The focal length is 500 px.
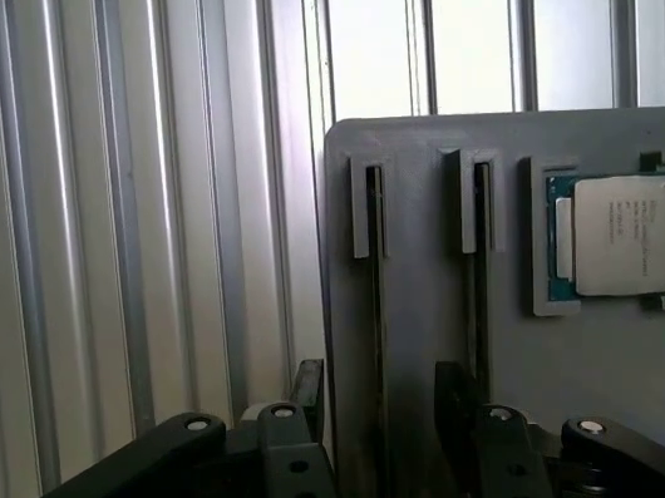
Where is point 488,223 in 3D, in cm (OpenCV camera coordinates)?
(5.1, -0.8, 16.1)

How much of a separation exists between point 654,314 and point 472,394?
0.110 meters

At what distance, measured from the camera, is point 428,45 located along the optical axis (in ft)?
0.619

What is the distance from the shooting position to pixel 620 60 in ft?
0.622

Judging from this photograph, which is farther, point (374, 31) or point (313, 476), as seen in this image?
point (374, 31)

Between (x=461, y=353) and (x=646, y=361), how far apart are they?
7.3 cm

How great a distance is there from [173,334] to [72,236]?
0.056m

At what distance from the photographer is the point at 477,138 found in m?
0.183

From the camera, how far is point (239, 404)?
0.200 meters

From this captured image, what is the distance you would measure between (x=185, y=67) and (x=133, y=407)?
0.136 meters

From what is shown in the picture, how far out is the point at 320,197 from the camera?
19.1 centimetres

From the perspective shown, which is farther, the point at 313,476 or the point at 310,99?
the point at 310,99

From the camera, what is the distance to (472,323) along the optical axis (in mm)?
182

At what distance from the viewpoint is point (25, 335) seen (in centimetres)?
19.8

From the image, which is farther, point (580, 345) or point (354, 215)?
point (580, 345)

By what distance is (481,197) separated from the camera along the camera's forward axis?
0.160 meters

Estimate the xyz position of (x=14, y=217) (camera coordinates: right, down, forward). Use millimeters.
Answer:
(-126, -12, 195)

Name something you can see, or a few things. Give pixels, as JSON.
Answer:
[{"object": "ram", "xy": [377, 302]}]
